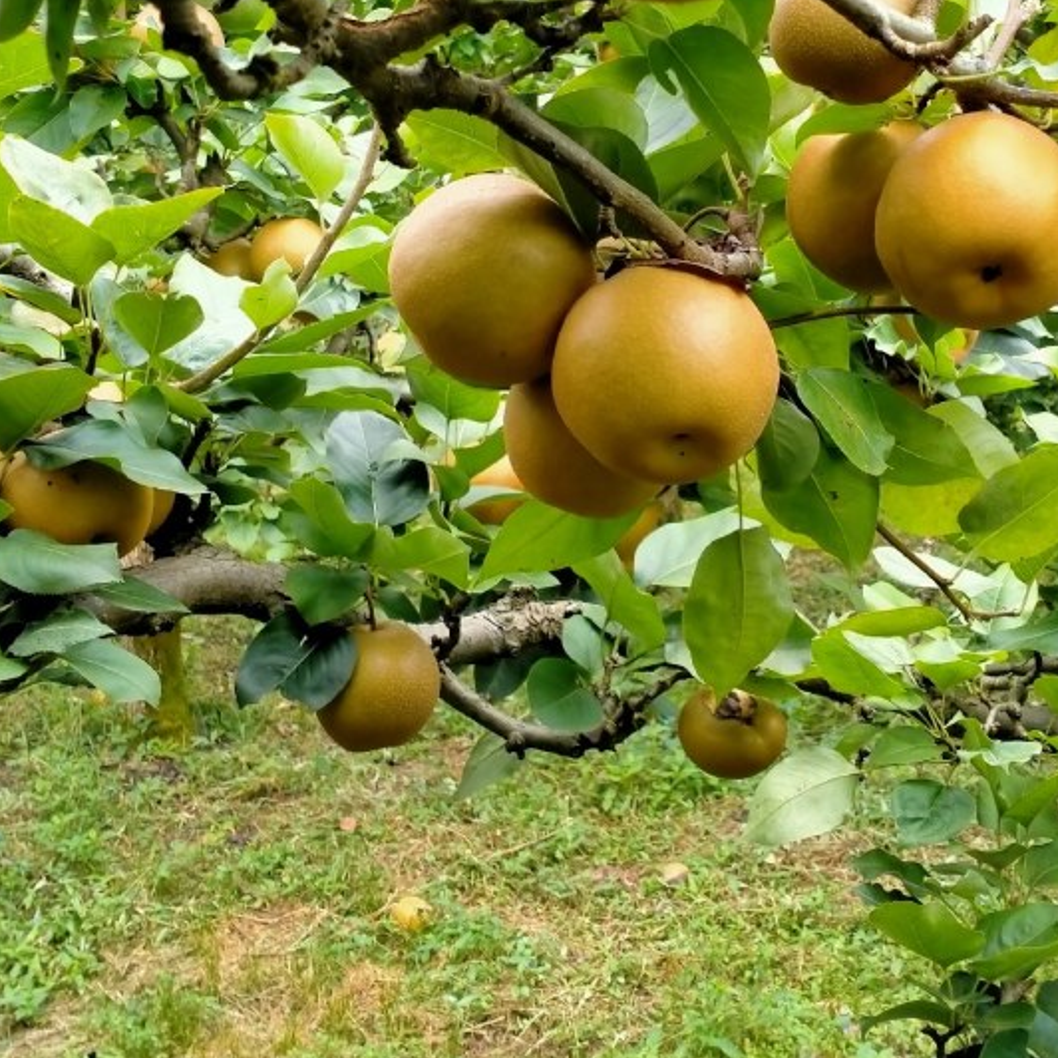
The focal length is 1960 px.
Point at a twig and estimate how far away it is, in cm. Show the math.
Position in the image: (301, 281)
Opposite edges: (199, 392), (382, 130)
Size in pixels = sqrt((382 - 199)^2 + (392 - 130)^2) = 320 px
Real size ≈ 18.6 cm
Depth = focal length * real size / size in pixels = 1960 * 18.6 / 320 = 113.9 cm
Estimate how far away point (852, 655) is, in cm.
100.5
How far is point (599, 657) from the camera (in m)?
1.318
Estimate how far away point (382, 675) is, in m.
1.243
